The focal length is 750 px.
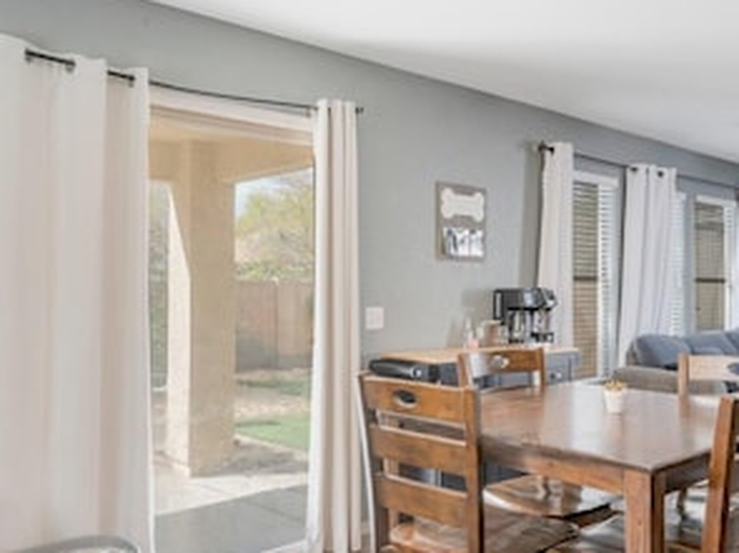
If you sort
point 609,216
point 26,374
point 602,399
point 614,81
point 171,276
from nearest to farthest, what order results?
point 602,399 → point 26,374 → point 171,276 → point 614,81 → point 609,216

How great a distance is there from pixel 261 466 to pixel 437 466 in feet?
7.42

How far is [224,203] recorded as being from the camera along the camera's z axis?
3669 millimetres

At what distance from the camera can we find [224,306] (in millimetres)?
3623

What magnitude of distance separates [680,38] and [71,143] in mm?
2697

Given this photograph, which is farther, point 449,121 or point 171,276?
point 449,121

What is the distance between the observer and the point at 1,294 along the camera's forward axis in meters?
2.83

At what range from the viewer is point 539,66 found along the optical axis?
13.1ft

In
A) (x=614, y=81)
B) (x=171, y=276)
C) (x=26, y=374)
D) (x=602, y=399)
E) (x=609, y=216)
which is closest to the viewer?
(x=602, y=399)

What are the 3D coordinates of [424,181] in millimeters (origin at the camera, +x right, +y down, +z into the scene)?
(330, -524, 4212)

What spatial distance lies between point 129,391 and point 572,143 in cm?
342

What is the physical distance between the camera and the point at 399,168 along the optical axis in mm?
4107

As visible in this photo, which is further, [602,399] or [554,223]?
[554,223]

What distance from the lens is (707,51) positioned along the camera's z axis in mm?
3627

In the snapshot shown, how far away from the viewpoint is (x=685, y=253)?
6383 millimetres

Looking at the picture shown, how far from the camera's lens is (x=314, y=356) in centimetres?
371

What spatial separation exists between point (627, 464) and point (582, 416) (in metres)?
0.53

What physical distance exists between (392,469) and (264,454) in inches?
75.5

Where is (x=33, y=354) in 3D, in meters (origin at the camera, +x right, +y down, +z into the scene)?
(-1.21, 0.29, 2.90)

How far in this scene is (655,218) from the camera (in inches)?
223

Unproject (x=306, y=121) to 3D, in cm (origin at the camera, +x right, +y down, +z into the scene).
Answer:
(-28, -75, 378)

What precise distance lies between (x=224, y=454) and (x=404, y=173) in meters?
1.73
